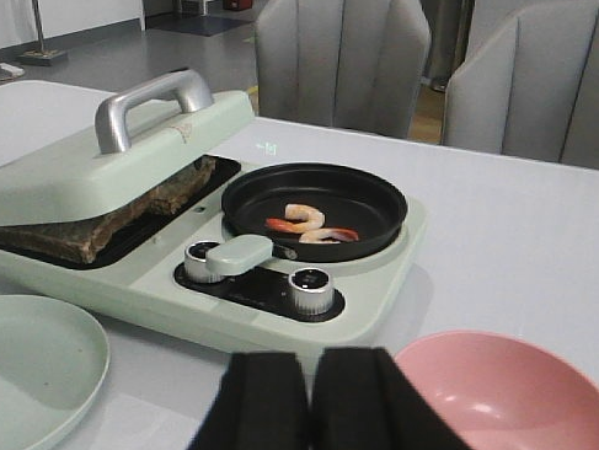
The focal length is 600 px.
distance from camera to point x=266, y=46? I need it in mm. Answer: 1685
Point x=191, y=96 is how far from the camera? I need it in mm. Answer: 531
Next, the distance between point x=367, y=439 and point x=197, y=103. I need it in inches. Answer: 18.9
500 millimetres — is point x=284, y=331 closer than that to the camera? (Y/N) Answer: Y.
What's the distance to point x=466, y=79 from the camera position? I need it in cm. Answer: 120.6
